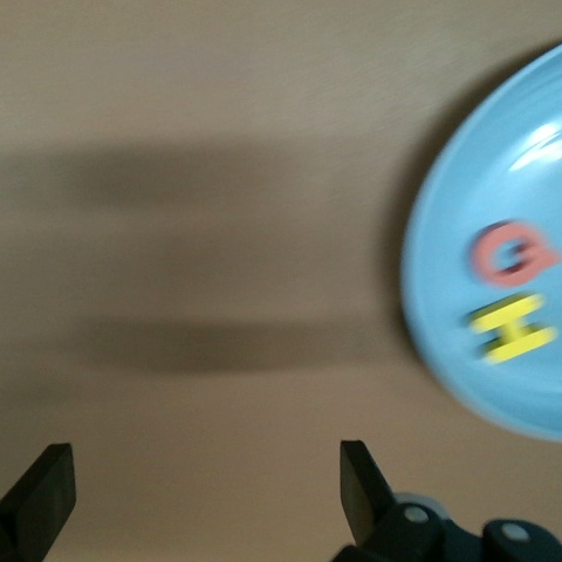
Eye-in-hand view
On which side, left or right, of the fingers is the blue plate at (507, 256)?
right
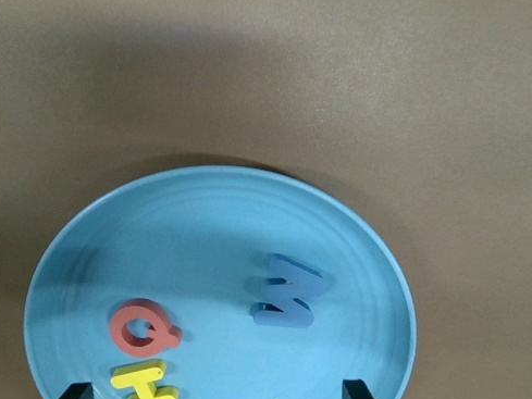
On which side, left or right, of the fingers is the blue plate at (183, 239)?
left
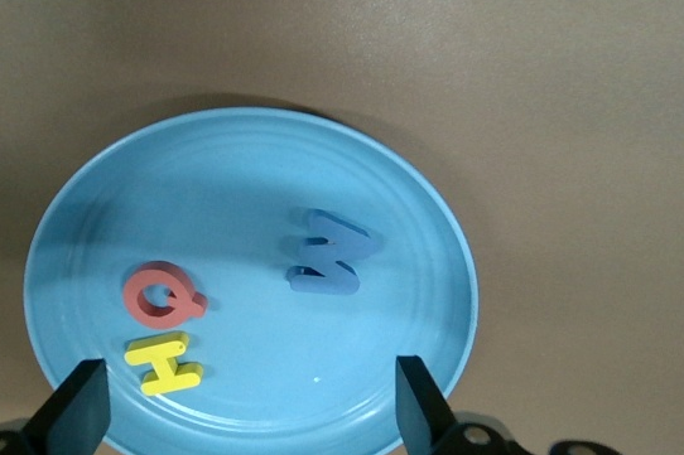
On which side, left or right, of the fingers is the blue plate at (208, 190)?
left
